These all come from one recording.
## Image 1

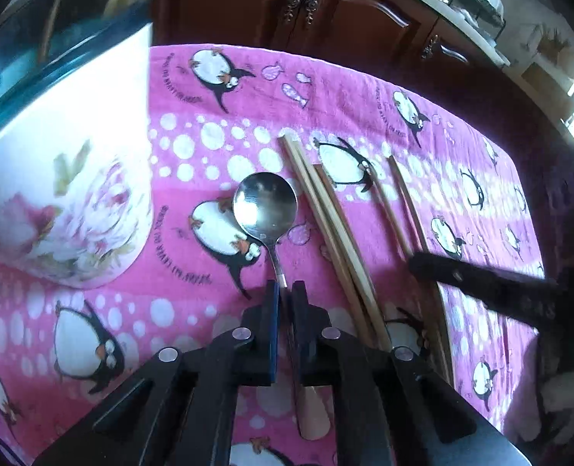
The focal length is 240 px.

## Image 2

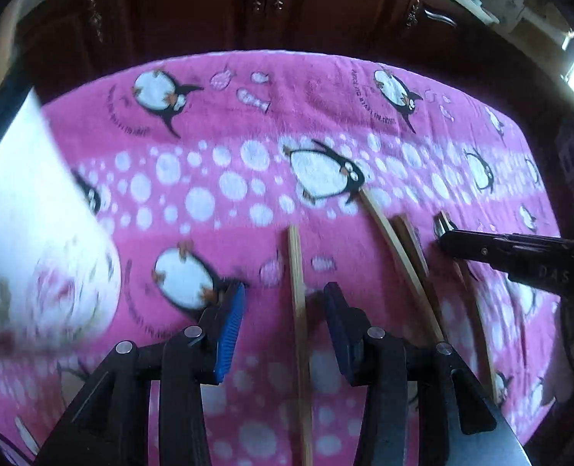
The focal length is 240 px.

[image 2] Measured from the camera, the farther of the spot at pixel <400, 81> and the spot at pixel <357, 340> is the spot at pixel <400, 81>.
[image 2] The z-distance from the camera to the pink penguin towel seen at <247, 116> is 15 cm.
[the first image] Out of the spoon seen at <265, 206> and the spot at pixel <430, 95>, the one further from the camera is the spot at pixel <430, 95>.
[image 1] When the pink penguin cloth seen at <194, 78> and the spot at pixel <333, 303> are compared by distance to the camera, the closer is the spot at pixel <333, 303>.
